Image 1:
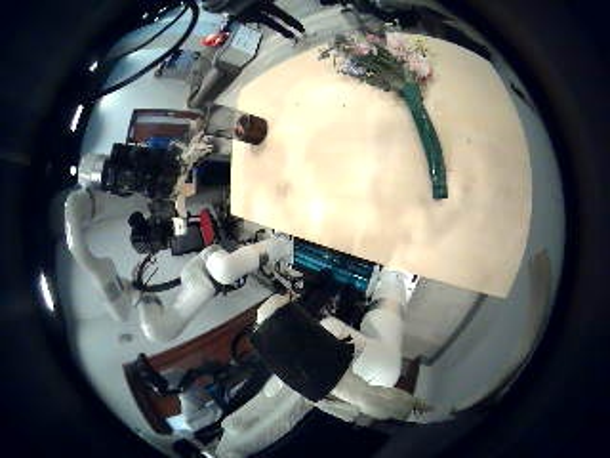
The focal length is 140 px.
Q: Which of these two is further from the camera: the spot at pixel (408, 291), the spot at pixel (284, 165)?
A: the spot at pixel (284, 165)
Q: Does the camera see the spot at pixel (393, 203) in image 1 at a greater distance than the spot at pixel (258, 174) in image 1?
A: no
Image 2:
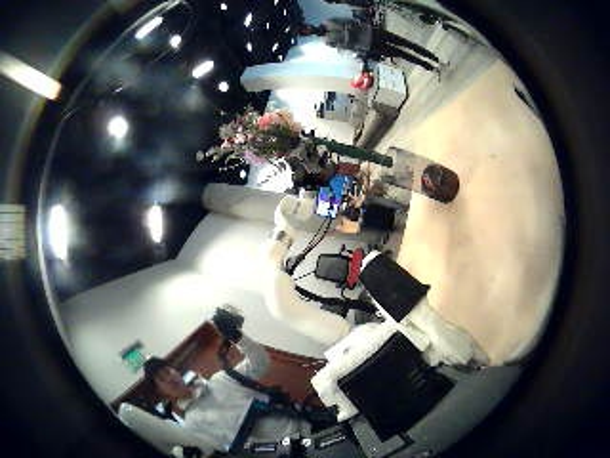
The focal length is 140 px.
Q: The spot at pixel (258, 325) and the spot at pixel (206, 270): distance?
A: 49.0 in
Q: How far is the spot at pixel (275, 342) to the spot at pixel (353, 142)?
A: 171.9 in
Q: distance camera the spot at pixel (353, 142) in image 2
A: 131.2 in
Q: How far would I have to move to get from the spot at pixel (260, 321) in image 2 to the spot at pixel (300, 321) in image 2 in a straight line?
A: 59.7 in
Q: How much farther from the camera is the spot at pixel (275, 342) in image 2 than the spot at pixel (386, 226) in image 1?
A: 36.6 in
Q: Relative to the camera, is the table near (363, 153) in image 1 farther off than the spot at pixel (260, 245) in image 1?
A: no
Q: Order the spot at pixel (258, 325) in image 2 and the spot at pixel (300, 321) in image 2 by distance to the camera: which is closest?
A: the spot at pixel (300, 321) in image 2
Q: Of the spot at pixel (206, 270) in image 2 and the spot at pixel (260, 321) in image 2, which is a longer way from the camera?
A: the spot at pixel (206, 270) in image 2
